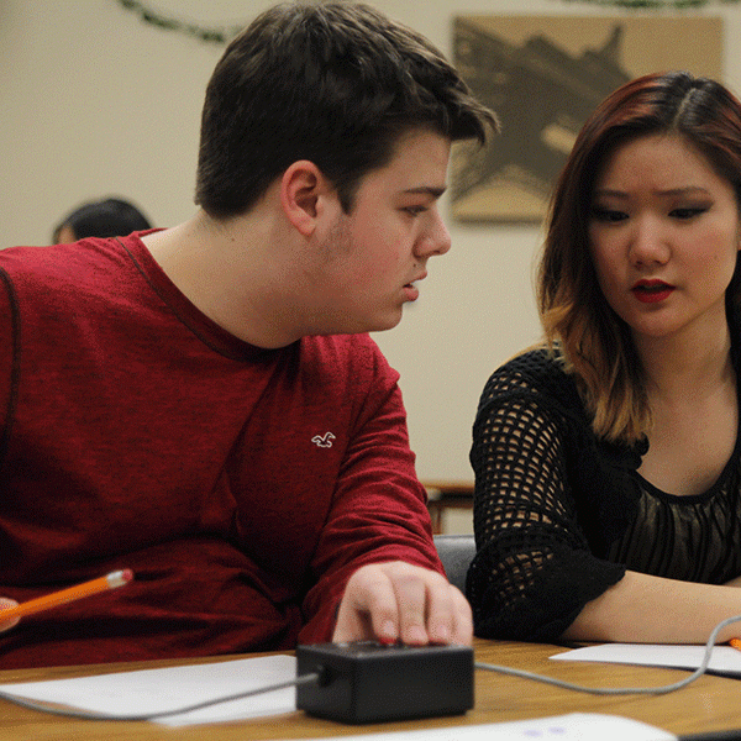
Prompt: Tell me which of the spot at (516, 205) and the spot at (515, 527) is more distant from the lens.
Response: spot at (516, 205)

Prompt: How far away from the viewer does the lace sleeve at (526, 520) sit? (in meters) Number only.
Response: 1.53

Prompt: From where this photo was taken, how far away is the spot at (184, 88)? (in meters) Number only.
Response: 4.11

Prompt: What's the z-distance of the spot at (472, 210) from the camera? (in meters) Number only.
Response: 4.13

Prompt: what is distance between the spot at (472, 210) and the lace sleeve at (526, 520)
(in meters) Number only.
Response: 2.65

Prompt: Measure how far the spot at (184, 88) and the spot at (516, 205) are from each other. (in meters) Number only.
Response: 0.82

